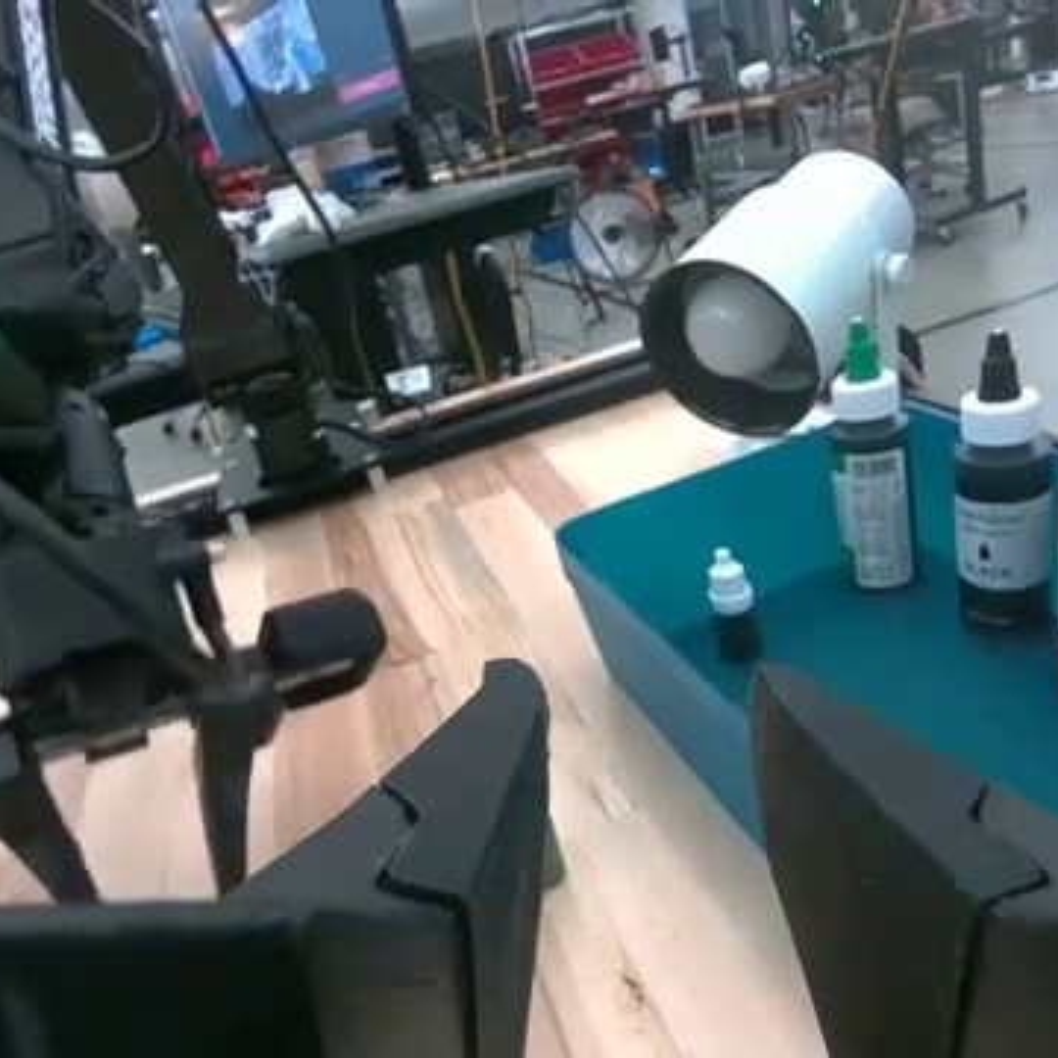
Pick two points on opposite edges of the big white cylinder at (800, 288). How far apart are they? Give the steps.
True size: about 17.5 cm
Opposite edges: (665, 387), (910, 209)
Size in the image = sqrt((910 - 665)^2 + (387 - 209)^2) = 303 px
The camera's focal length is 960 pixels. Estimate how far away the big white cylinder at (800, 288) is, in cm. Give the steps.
Depth = focal length * true size / size in the image = 960 * 17.5 / 303 = 55.4 cm
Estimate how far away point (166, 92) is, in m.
0.54
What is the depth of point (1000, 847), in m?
0.06
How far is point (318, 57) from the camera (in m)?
1.19
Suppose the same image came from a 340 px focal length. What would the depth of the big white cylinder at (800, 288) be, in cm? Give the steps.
Depth = focal length * true size / size in the image = 340 * 17.5 / 303 = 19.6 cm
